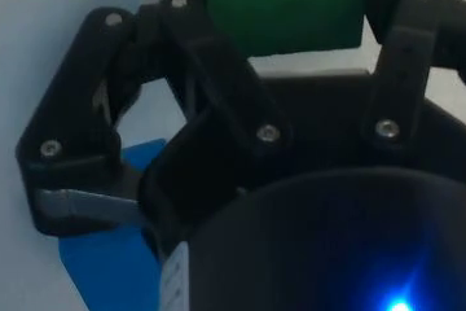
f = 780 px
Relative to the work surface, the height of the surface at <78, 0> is 0.0 cm.
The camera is 24.3 cm above the work surface.
